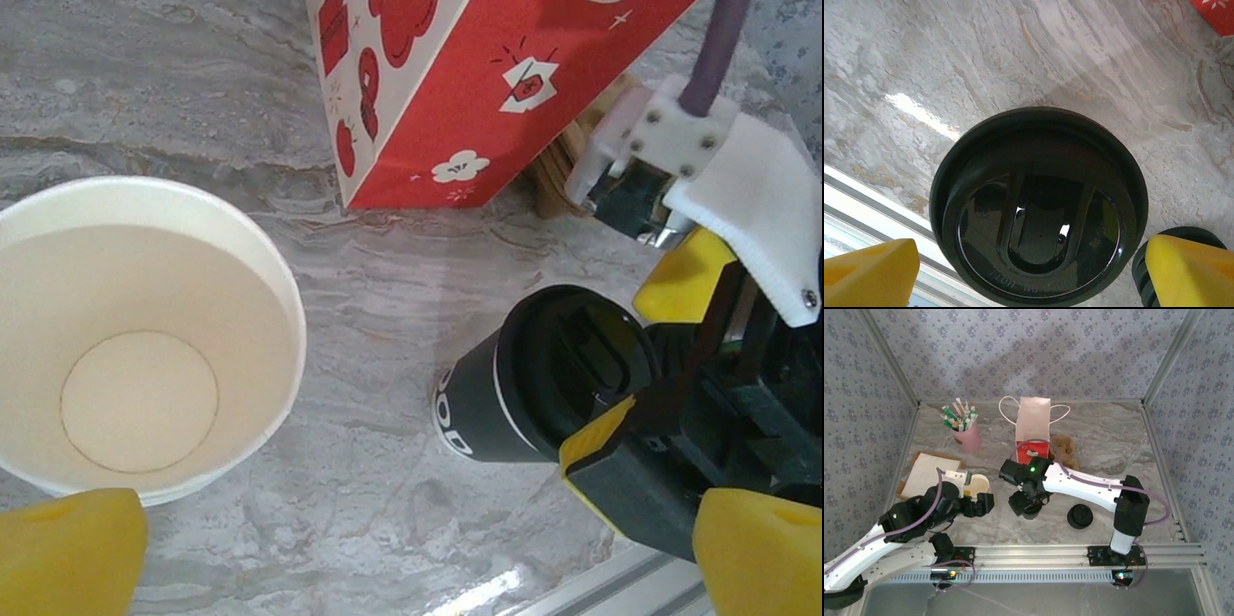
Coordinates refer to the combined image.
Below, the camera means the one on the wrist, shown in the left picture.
depth reading for the red-and-white paper bag at column 476, row 72 ... 26 cm
point column 72, row 541 depth ... 8 cm
depth reading for point column 775, row 109 ... 65 cm
farther from viewpoint point column 364, row 34 vs point column 761, row 454 ... point column 364, row 34
range the red-and-white paper bag at column 476, row 72 to point column 248, row 359 ... 17 cm
distant one of point column 248, row 359, point column 183, row 232 ... point column 248, row 359
